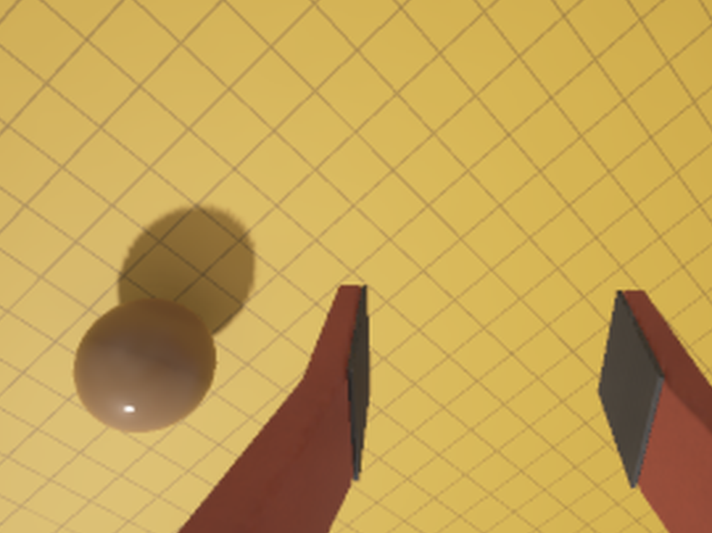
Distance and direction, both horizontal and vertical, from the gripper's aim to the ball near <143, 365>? Left 80 millimetres, down 34 millimetres
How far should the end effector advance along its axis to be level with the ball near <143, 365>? 30 millimetres
